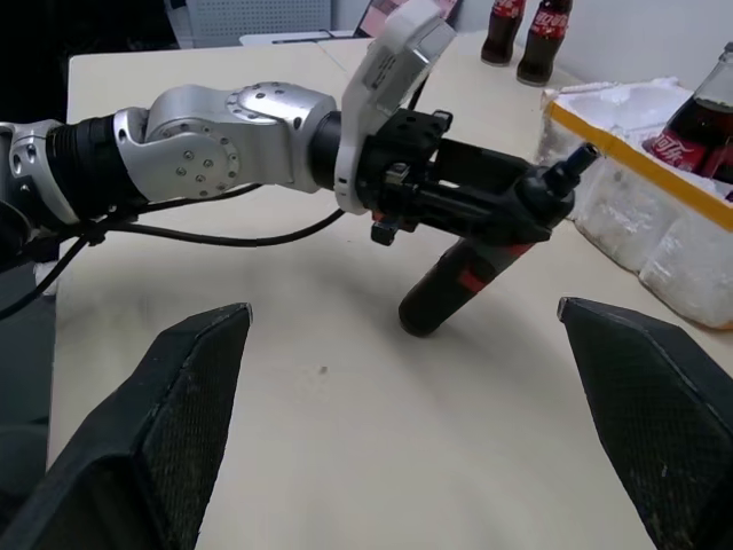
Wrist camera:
Q: How much distance separates the camera from the spot at pixel (647, 217)?
A: Approx. 373 millimetres
Q: Looking at this photo, what's the depth of the spot at pixel (442, 359)?
A: Approx. 318 millimetres
Q: Depth to the spot at pixel (574, 252), please.
A: Approx. 427 millimetres
Q: Is distance camera to the spot at pixel (479, 222) smaller than 500 millimetres? Return a boolean.
A: True
Q: Less than 220 millimetres between the lens and the spot at pixel (436, 292)? Return a boolean.
A: False
Q: How far is the spot at pixel (394, 362) from me, looking through this camera?
A: Approx. 314 millimetres
